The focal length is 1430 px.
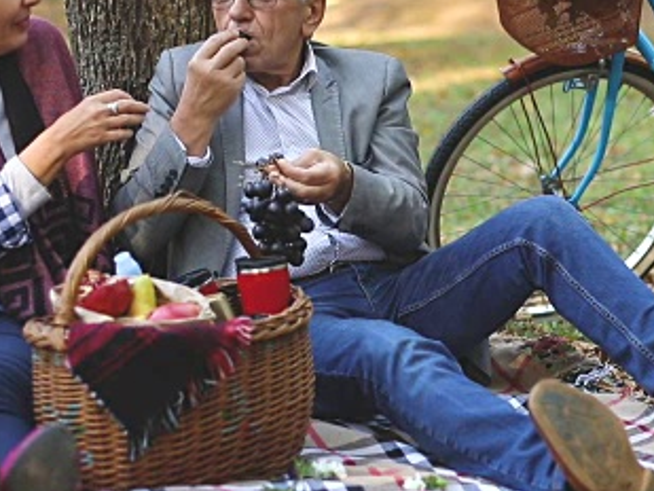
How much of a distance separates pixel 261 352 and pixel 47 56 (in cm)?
106

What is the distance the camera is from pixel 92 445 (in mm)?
3088

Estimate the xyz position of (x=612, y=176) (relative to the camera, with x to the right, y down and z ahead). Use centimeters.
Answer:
(149, -36, 733)

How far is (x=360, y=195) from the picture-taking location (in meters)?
3.57

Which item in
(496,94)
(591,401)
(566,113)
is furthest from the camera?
(566,113)

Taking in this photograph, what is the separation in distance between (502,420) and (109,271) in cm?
112

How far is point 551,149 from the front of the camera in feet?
14.7

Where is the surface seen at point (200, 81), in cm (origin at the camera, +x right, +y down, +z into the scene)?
(-31, -40, 351)

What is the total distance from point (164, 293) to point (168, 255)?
50 cm

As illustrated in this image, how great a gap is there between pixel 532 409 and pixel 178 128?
1166 mm

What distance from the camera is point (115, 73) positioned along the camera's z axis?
439 centimetres

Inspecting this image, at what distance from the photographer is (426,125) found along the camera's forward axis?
35.7ft

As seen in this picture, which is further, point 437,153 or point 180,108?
point 437,153

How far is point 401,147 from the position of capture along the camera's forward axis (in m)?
3.83

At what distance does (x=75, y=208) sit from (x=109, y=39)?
914 mm

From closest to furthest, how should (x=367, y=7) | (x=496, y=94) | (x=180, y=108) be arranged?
1. (x=180, y=108)
2. (x=496, y=94)
3. (x=367, y=7)

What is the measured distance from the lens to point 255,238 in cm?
351

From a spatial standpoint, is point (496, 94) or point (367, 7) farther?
point (367, 7)

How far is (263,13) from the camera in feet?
12.1

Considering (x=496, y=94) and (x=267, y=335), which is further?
(x=496, y=94)

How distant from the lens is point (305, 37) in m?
3.78

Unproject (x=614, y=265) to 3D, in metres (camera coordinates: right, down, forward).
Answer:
(0.71, 0.05, 3.49)

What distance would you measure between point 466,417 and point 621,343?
0.49m
